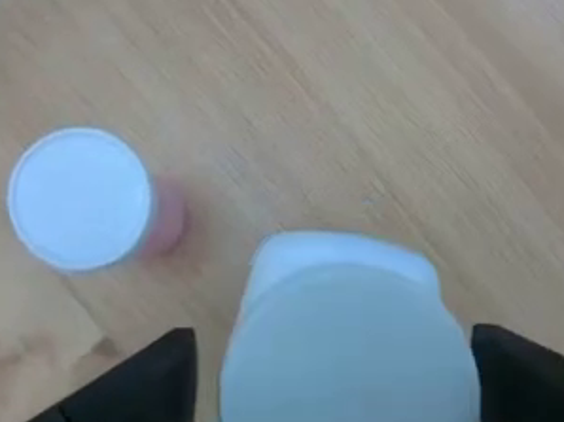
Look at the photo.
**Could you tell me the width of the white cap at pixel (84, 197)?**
26 mm

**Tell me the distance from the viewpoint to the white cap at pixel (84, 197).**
111 mm

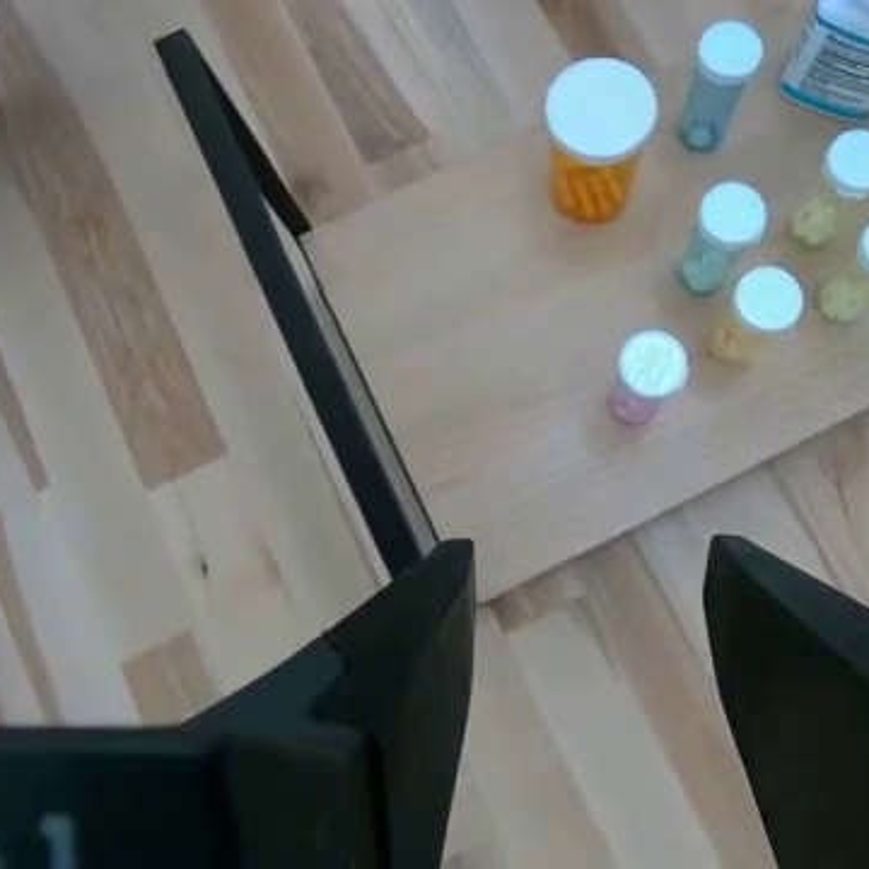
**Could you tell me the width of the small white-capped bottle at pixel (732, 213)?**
23 mm

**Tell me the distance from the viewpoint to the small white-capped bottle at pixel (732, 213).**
311 mm

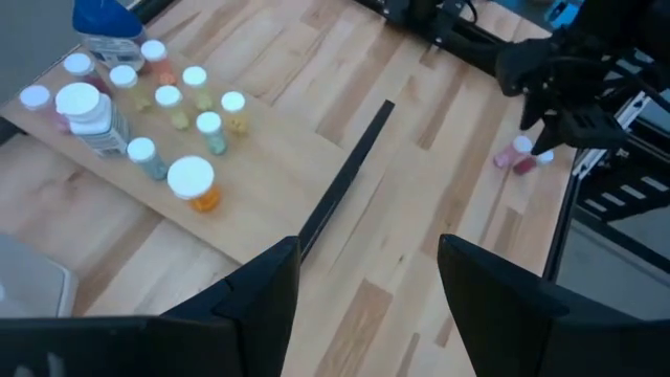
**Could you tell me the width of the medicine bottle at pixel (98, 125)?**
48 mm

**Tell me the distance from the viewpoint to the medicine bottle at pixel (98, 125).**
355 mm

